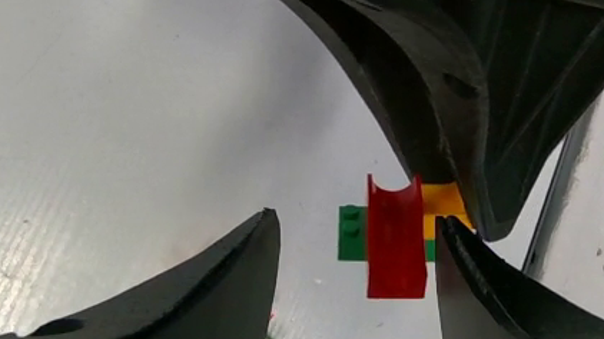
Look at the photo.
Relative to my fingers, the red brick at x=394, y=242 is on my right.
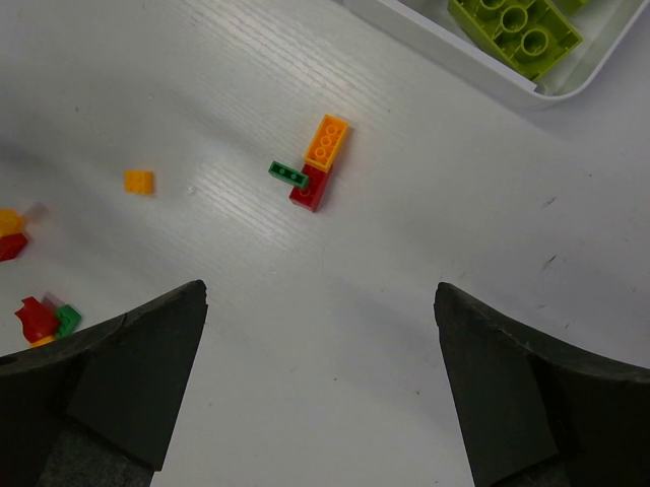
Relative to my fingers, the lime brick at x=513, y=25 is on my right.
